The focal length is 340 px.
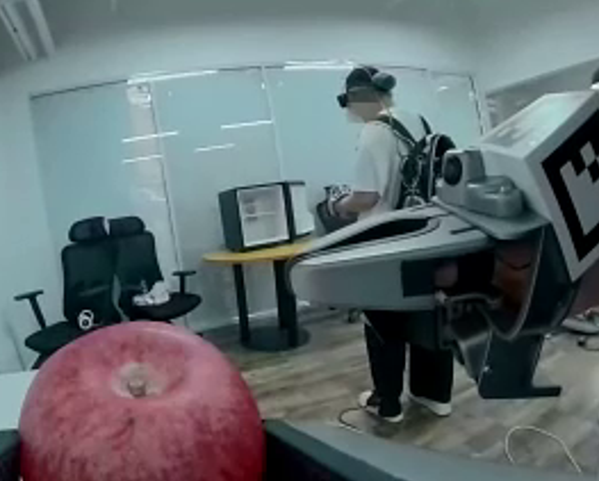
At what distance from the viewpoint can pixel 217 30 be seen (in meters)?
3.013

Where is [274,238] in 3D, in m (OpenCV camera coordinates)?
(-0.191, -0.019, 2.790)

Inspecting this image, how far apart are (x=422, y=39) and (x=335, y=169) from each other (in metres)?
2.265

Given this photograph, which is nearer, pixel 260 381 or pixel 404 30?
pixel 260 381

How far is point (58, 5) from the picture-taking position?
2.237 m

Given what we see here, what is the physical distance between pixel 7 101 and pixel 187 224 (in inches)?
78.40

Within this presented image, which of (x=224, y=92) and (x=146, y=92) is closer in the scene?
(x=146, y=92)

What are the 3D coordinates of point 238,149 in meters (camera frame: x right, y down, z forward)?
(-0.530, -0.851, 3.179)

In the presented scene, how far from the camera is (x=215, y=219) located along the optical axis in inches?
122.62

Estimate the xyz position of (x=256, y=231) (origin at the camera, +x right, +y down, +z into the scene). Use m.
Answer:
(-0.324, -0.072, 2.707)

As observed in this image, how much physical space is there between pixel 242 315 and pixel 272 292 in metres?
0.581

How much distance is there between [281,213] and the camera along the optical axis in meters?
2.817

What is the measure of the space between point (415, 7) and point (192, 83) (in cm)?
319.6

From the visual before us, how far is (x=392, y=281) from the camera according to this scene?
0.189 meters

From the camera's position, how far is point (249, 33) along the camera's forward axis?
3174 mm

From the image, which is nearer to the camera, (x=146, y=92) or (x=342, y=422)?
(x=342, y=422)

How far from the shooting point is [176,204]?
9.609 ft

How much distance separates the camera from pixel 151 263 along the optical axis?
2.680 meters

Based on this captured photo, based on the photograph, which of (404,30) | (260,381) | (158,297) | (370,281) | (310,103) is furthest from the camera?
(404,30)

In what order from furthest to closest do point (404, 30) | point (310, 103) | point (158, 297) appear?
point (404, 30) > point (310, 103) > point (158, 297)

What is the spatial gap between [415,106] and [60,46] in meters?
3.875

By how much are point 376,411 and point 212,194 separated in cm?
219.1

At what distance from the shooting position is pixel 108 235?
2202 millimetres
